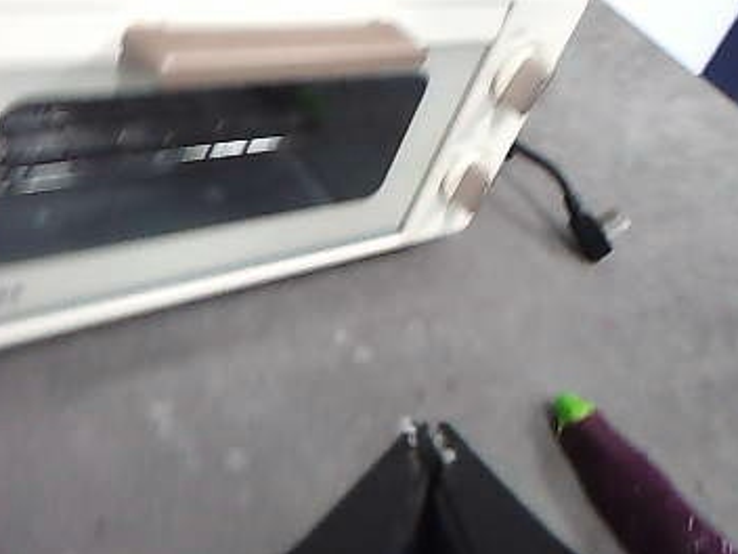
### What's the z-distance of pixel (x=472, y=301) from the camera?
About 62.3 centimeters.

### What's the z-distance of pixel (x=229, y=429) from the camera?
About 48.2 centimeters.

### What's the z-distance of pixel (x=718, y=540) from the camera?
About 48.5 centimeters.

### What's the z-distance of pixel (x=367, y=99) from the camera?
About 47.9 centimeters.

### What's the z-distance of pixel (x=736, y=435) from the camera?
About 61.6 centimeters.

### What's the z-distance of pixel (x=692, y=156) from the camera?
About 90.7 centimeters.

